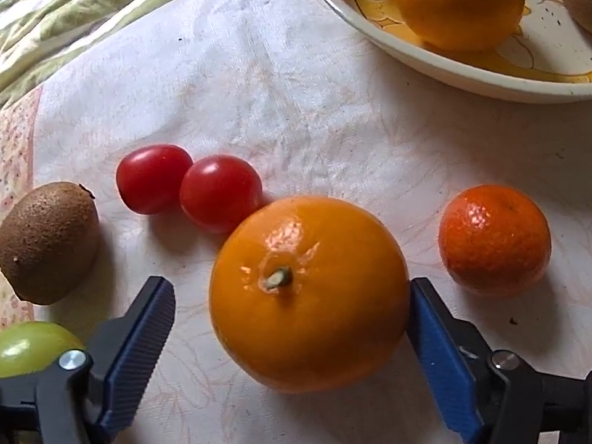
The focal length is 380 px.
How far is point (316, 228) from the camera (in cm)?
9.9
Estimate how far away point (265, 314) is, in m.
0.091
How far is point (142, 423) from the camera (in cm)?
13.2
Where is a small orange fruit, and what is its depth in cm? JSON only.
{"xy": [310, 278], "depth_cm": 9.1}
